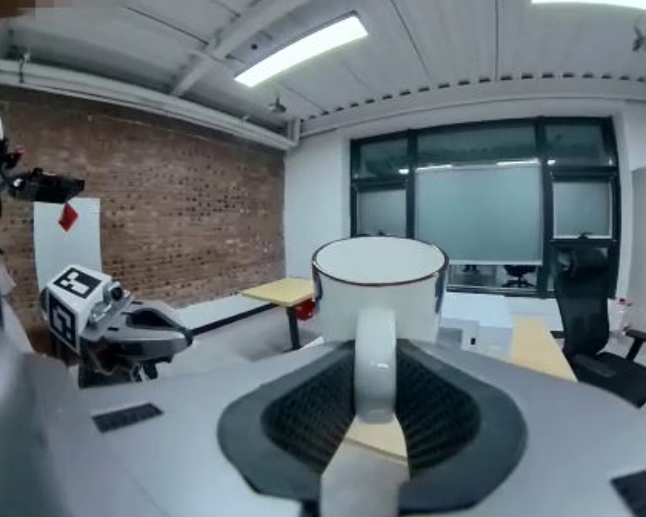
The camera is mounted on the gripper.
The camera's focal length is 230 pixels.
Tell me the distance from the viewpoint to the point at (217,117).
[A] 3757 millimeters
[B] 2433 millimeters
B
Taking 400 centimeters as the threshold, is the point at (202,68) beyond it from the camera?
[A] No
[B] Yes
A
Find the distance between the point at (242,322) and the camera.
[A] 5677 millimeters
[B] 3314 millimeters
B
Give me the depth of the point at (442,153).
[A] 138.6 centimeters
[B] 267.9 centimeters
B
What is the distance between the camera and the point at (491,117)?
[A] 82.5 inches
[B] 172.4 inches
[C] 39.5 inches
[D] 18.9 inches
A
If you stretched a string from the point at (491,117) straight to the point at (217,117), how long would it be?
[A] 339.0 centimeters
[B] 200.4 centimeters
A
